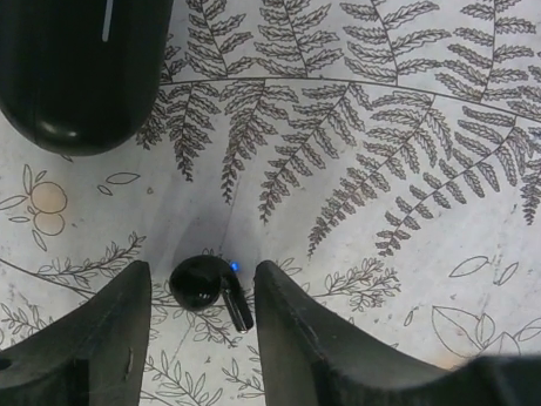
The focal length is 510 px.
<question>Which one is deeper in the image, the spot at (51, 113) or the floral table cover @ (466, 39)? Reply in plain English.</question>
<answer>Between the floral table cover @ (466, 39) and the spot at (51, 113), the object deeper in the scene is the floral table cover @ (466, 39).</answer>
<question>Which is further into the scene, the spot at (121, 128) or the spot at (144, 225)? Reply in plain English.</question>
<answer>Comparing the spot at (121, 128) with the spot at (144, 225), the object at greater depth is the spot at (144, 225).</answer>
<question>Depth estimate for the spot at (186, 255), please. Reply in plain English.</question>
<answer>The camera sees the spot at (186, 255) at a depth of 150 mm.</answer>
